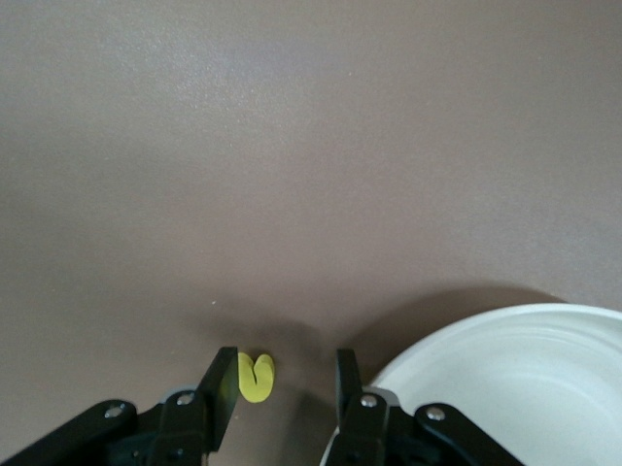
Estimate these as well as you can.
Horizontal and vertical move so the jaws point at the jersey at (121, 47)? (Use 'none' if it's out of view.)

none

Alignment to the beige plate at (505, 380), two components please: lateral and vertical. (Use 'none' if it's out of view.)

Right: 0.100m, down: 0.009m.

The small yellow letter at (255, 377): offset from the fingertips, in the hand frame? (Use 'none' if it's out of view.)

Left: 0.016m, down: 0.006m, forward: 0.007m.

